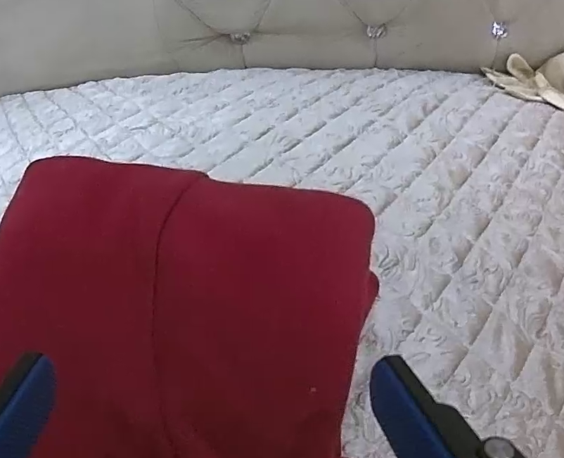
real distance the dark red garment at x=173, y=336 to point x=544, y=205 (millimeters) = 281
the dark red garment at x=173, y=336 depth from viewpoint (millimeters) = 157
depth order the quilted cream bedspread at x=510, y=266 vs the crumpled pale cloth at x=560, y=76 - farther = crumpled pale cloth
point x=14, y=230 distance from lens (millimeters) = 213
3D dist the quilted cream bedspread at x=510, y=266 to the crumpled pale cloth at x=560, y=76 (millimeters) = 317
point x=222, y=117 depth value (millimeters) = 390
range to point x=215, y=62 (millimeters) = 479
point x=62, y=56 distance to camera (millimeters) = 488
